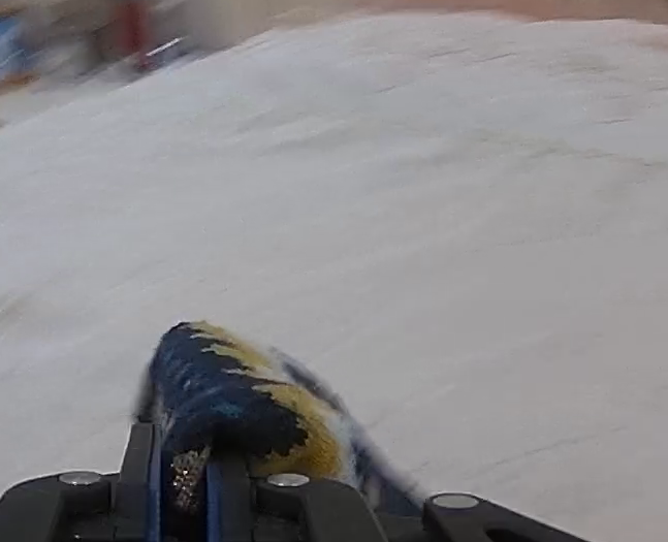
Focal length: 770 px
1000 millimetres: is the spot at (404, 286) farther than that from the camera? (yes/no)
No.

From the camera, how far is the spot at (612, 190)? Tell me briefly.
Approximately 649 millimetres.

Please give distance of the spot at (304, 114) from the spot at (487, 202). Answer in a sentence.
The distance is about 261 millimetres.

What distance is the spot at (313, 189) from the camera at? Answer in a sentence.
The camera is 692 millimetres from the spot at (313, 189).

